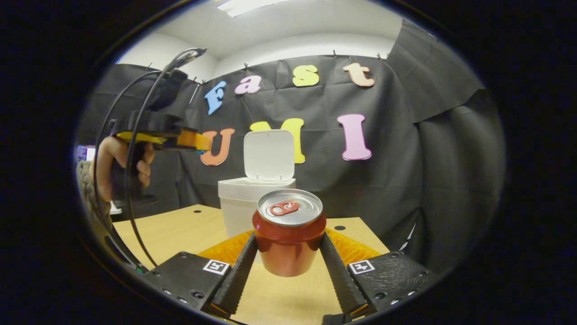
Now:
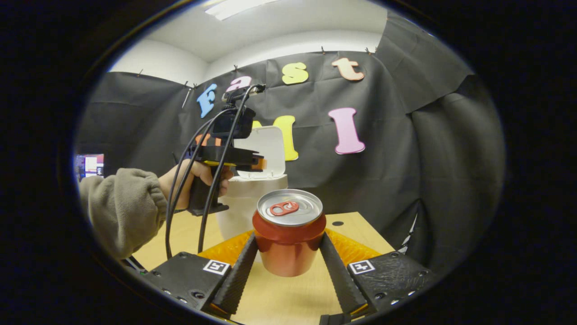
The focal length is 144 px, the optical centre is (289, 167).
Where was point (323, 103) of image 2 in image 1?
[332, 108]
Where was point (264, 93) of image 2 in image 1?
[273, 94]
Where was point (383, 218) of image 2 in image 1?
[383, 224]
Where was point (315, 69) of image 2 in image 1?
[326, 72]
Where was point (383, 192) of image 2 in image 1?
[385, 199]
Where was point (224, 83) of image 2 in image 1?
[233, 81]
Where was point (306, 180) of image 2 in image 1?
[312, 184]
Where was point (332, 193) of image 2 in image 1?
[337, 198]
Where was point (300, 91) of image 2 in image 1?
[310, 94]
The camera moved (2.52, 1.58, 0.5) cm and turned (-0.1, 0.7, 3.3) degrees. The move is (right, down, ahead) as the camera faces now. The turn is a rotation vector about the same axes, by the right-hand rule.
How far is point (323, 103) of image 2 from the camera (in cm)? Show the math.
Same point in image 1: (332, 108)
Lens distortion: too large to triangulate
Depth by eye ≈ 78.3 cm
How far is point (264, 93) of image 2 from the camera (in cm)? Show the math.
Same point in image 1: (273, 94)
Lens distortion: too large to triangulate
Depth by eye ≈ 89.9 cm
